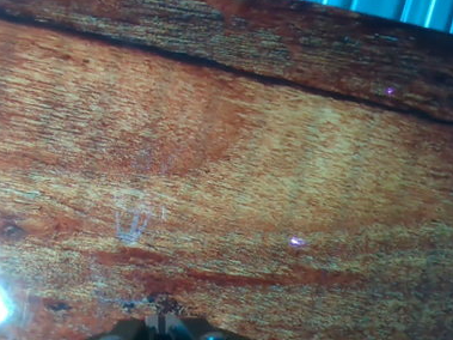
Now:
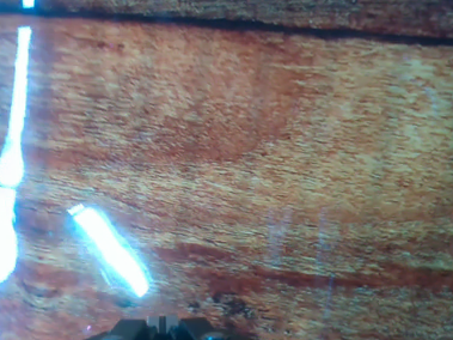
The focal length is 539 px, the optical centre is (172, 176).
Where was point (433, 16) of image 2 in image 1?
[343, 78]
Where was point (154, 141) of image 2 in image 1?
[108, 152]
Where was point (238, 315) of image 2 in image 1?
[170, 313]
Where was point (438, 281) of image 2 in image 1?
[331, 280]
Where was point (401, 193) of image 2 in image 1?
[309, 210]
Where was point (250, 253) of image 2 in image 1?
[186, 256]
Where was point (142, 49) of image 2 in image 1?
[107, 67]
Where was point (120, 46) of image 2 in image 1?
[85, 61]
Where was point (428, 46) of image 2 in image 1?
[337, 99]
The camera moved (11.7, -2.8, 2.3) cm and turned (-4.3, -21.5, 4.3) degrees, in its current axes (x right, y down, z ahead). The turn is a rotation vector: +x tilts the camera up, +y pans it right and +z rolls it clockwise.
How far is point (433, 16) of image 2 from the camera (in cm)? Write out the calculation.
In image 1: (343, 78)
Lens distortion: small
With the camera's turn undone = (343, 78) rotated by (4.3, 21.5, -4.3) degrees = (604, -17)
Disparity in x = 604 − 433 = 171 px
Pixels from centre = 604 − 172 = 432 px
Depth = (focal length × move right − pixels from centre × move ahead) ÷ disparity = (539 × 11.7 − 432 × 2.3) ÷ 171 = (6306.3 − 993.6) ÷ 171 = 5312.7 ÷ 171 = 31.1 cm
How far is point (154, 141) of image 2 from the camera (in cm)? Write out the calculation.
In image 1: (108, 152)
Lens distortion: small
With the camera's turn undone = (108, 152) rotated by (4.3, 21.5, -4.3) degrees = (311, 107)
Disparity in x = 311 − 154 = 157 px
Pixels from centre = 311 − 172 = 139 px
Depth = (focal length × move right − pixels from centre × move ahead) ÷ disparity = (539 × 11.7 − 139 × 2.3) ÷ 157 = (6306.3 − 319.7) ÷ 157 = 5986.6 ÷ 157 = 38.1 cm
